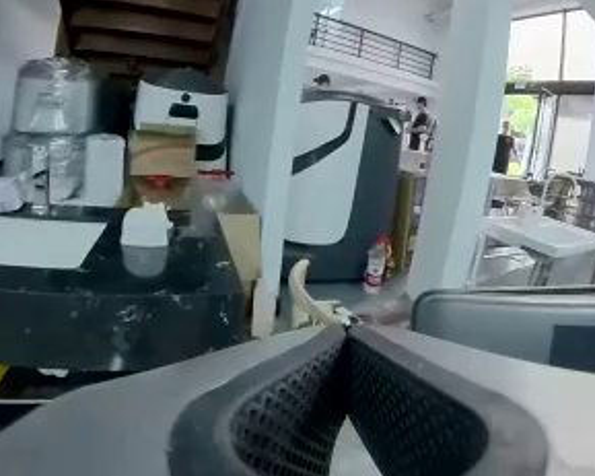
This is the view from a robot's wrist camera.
Query: distance between the point at <143, 240> and the spot at pixel <336, 207>? In metres, please. A rough figure will do.
Result: around 1.1m
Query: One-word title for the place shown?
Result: Indoors
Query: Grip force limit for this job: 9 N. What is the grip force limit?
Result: 9 N
Query: depth from camera for the spot at pixel <386, 87>
In metres, please. A rough figure will do.
Result: around 6.0m
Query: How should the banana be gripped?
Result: Gently, to avoid bruising it.
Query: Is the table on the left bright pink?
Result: No, the table on the left is black.
Query: How far back from the lens is the point at <143, 240>? In metres, please. A rough figure will do.
Result: around 0.7m
